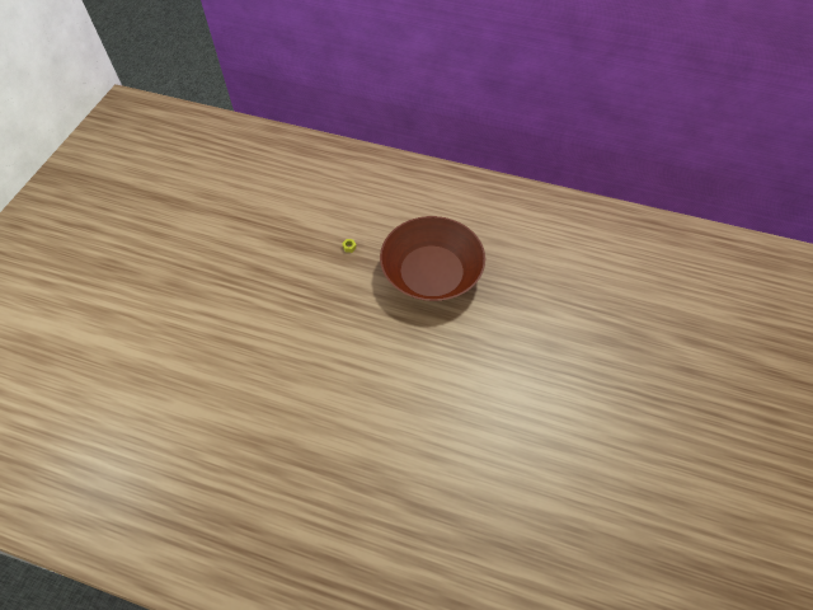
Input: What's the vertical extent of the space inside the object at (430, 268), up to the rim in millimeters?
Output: approximately 30mm
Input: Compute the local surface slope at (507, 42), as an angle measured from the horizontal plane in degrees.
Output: approximately 90°
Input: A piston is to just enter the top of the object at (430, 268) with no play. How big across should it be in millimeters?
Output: approximately 126mm
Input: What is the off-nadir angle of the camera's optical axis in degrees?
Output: approximately 33°
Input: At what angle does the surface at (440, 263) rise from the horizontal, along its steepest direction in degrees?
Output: approximately 0°
